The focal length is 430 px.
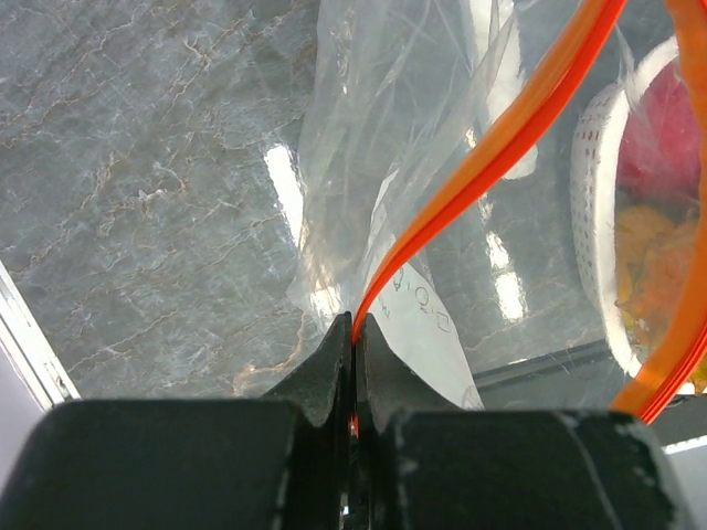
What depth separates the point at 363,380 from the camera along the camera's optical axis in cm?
9.1

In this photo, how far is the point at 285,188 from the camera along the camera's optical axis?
0.328 meters

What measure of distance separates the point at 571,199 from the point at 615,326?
0.328 ft

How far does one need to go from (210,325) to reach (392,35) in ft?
0.863

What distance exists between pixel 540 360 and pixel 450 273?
12.3cm

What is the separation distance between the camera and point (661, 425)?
0.411 metres

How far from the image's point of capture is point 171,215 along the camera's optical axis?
330 millimetres

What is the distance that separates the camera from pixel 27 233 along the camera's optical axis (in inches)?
12.94

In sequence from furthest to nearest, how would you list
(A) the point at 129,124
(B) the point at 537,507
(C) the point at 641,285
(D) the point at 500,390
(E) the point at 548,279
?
(D) the point at 500,390 → (E) the point at 548,279 → (A) the point at 129,124 → (C) the point at 641,285 → (B) the point at 537,507

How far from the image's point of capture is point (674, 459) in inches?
16.89

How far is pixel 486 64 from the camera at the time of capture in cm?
30.4

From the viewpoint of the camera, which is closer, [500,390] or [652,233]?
[652,233]

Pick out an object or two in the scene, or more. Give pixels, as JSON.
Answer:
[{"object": "zipper", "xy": [497, 155]}]

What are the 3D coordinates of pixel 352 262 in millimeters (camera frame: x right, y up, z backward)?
(-5, 4, -350)

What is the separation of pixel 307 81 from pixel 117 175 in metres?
0.157

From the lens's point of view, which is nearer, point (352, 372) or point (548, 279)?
point (352, 372)

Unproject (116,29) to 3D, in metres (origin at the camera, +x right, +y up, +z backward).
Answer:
(-0.164, 0.161, -0.289)

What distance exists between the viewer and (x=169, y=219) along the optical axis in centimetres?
33.1
